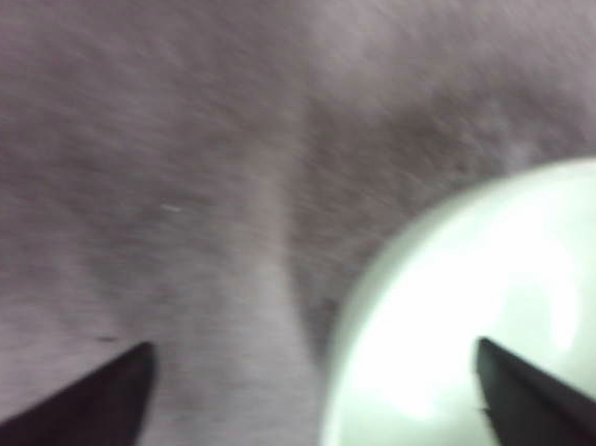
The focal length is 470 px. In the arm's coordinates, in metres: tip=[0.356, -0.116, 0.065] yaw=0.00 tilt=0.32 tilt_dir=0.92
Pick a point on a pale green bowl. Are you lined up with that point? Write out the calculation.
Pale green bowl: at (527, 262)
Spot straight below the gripper: (296, 312)
Gap right in the picture ≈ 0.082 m
Gap up in the picture ≈ 0.015 m
Picture right, in the arm's axes = (cos(yaw), sin(yaw)) = (cos(0.00), sin(0.00)) = (1.000, 0.000)
Picture up, in the arm's axes = (-sin(yaw), cos(yaw)) = (0.000, 1.000)
Move = gap right * picture right + gap up * picture up = 0.082 * (1.000, 0.000) + 0.015 * (0.000, 1.000) = (0.082, 0.015) m
Goal = tip + move = (0.356, -0.116) + (0.082, 0.015) = (0.438, -0.101) m
Distance to move = sqrt(0.082^2 + 0.015^2) = 0.083 m
Lined up (within 0.02 m)? 0.083 >= 0.02, so no
